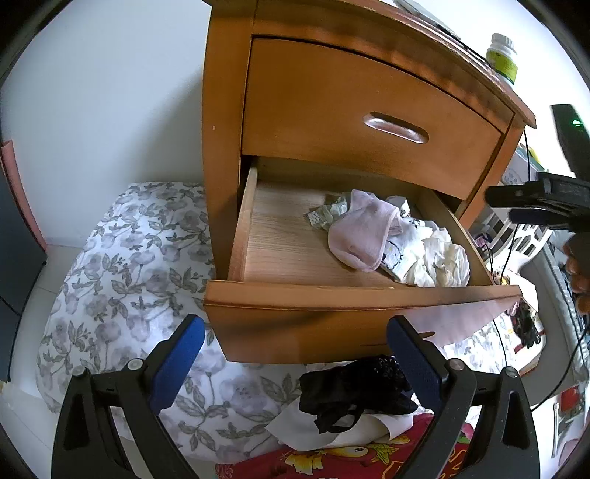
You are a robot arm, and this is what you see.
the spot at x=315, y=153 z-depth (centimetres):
25.6
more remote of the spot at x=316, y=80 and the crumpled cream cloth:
crumpled cream cloth
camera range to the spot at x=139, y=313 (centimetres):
35.3
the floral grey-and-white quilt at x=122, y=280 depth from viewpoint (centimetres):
38.6
